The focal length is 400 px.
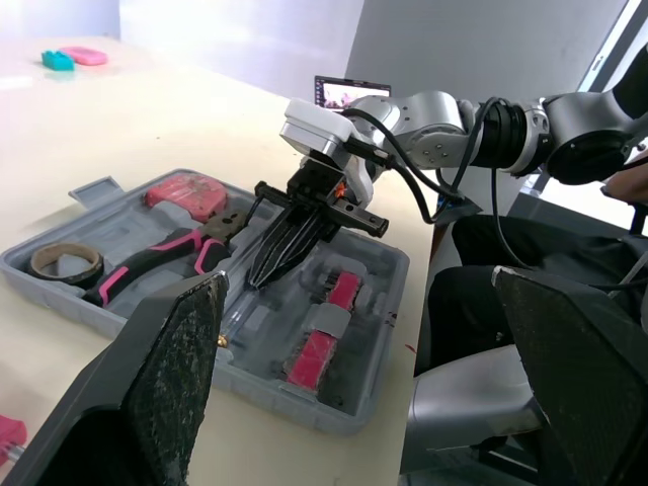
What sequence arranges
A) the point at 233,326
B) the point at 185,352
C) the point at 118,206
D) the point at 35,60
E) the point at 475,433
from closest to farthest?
the point at 185,352 → the point at 233,326 → the point at 118,206 → the point at 475,433 → the point at 35,60

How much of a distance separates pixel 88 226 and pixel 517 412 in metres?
0.397

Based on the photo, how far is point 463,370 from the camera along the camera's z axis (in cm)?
41.7

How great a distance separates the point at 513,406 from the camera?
364mm

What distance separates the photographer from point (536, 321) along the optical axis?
8.6cm

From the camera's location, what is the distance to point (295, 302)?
10.93 inches

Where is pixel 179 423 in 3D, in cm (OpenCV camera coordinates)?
(-2.7, 3.3, 7.1)

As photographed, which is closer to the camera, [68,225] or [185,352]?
[185,352]

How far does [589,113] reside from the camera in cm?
31.9

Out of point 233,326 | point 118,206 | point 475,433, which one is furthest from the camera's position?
point 475,433

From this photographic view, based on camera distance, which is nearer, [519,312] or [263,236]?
[519,312]

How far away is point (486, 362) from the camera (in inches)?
15.99

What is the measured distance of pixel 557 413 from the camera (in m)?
0.078

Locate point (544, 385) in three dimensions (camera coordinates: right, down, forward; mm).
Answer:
(46, 30, 83)

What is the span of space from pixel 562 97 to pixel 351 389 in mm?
306

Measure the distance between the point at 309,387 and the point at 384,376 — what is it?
0.050m

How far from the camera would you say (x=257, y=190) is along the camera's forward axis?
1.039 feet

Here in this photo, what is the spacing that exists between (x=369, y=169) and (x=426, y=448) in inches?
12.47

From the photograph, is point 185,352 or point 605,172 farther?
point 605,172

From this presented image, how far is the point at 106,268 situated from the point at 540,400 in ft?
0.862

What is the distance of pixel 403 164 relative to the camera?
0.332 m

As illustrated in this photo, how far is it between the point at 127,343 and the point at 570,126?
0.367 meters

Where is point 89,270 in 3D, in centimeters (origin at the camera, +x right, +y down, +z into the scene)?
(-15.2, 1.6, 24.8)
